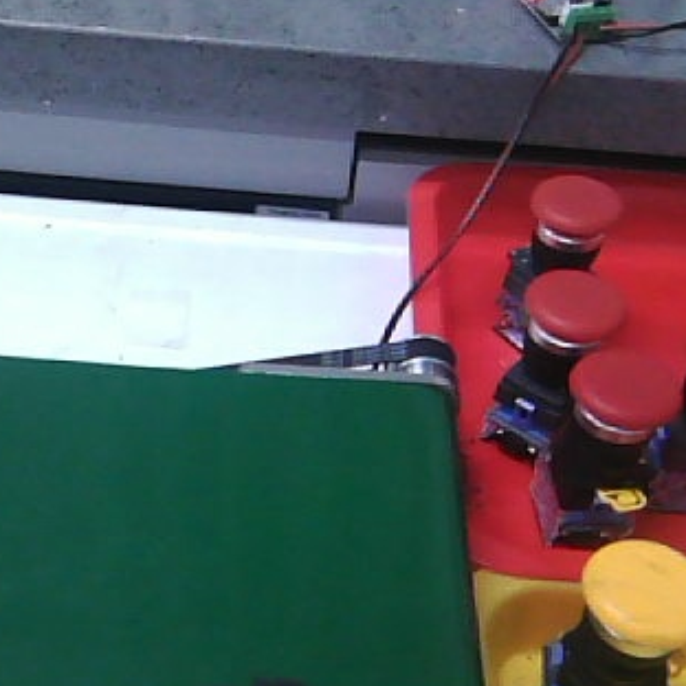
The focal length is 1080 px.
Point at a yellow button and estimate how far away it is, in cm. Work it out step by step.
Location: (647, 594)
Endpoints: (621, 541), (674, 647)
Apparent span = √((674 - 621)² + (647 - 541)²) = 119 px
Actual span ≈ 3.6 cm
Distance = focal length · actual span / apparent span = 1080 · 3.6 / 119 = 32.7 cm
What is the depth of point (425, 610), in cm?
32.3
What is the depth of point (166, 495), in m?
0.349
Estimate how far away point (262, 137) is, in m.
0.537
